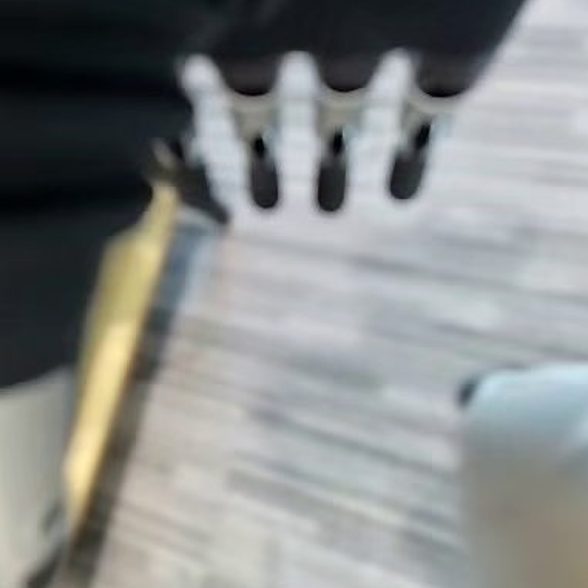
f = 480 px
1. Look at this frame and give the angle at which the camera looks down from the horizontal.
approximately 71 degrees
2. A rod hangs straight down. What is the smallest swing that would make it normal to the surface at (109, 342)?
approximately 14 degrees
